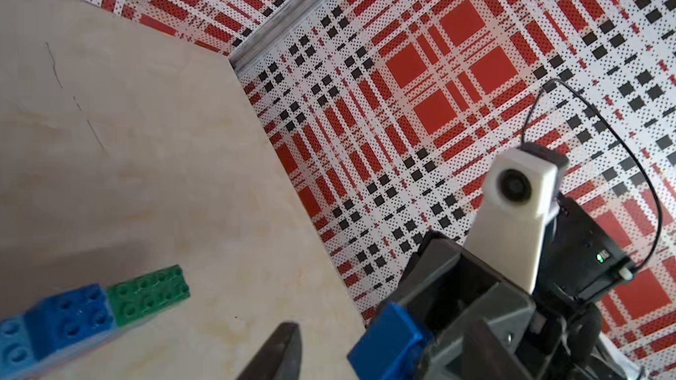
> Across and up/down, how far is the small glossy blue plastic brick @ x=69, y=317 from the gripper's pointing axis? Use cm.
19.9 centimetres to the left, 9.5 centimetres down
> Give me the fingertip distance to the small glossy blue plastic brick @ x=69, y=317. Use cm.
23.5 centimetres
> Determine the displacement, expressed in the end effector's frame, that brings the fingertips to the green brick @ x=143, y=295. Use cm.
19.5 centimetres to the left, 13.3 centimetres down, 12.8 centimetres forward
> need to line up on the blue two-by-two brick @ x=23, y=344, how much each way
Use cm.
21.7 centimetres to the left, 10.0 centimetres down
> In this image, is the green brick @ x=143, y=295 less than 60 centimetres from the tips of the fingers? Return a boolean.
true
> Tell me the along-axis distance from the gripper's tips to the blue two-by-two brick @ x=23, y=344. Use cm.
6.6 centimetres
